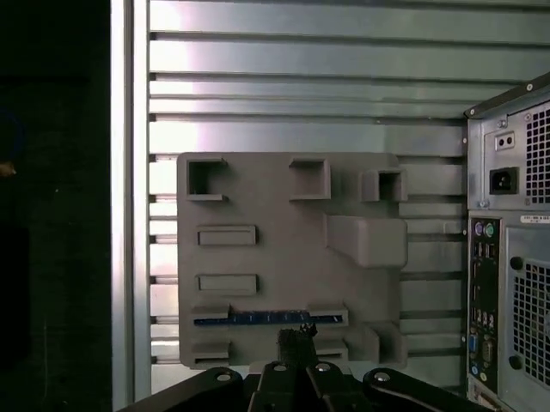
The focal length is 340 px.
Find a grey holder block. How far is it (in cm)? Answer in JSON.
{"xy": [375, 242], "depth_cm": 19.6}
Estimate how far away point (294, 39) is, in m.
0.341
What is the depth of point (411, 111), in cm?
34.3
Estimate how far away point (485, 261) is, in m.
0.311
